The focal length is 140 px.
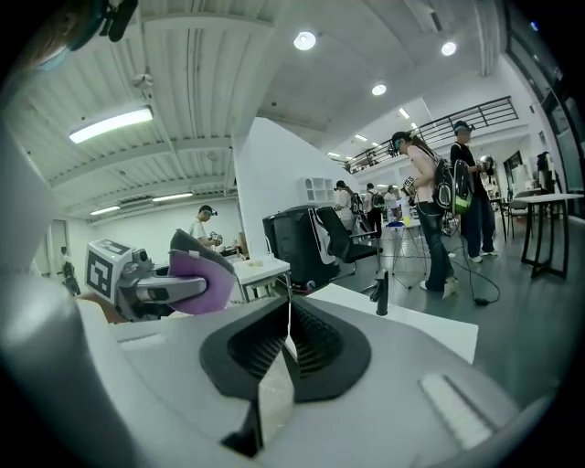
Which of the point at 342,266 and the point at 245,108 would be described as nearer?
the point at 245,108

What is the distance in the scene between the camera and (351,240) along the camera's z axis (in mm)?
1300

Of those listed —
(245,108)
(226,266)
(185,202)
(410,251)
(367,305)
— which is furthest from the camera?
(185,202)

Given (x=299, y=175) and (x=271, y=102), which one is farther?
(x=271, y=102)

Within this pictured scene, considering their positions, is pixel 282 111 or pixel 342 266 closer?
pixel 342 266

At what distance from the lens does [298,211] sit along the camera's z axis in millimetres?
1658

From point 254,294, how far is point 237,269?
0.89 metres

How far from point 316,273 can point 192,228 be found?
5.873 ft

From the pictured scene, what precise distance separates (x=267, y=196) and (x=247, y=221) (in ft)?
3.26

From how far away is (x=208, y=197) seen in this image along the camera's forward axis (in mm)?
4099

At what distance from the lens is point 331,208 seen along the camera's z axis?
4.176ft

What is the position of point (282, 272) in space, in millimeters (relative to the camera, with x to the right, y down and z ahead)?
(-52, 411, 1263)

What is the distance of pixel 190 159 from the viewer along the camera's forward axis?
2.42 m

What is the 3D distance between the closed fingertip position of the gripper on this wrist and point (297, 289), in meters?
1.70

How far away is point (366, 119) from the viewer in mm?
4611

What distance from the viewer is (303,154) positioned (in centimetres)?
325.8

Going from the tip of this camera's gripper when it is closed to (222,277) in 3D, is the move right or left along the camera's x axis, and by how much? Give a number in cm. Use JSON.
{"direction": "left", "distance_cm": 9.7}

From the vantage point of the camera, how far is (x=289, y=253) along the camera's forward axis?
1715 millimetres

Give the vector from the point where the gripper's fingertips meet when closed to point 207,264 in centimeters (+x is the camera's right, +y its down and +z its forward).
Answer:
(-11.2, 0.0, 7.9)

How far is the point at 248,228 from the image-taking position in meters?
1.87

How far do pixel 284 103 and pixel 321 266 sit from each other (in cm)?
596.3

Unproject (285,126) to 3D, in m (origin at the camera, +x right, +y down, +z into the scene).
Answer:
(-0.126, -4.672, 5.475)

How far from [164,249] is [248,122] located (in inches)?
174.91

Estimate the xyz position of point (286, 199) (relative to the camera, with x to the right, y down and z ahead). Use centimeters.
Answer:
(-4.1, -62.5, 290.2)

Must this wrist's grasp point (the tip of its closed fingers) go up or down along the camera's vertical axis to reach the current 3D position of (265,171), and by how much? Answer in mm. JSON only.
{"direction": "up", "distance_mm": 1243}

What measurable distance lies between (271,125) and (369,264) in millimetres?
3682

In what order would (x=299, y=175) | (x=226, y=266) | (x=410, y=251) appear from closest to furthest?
(x=226, y=266)
(x=410, y=251)
(x=299, y=175)
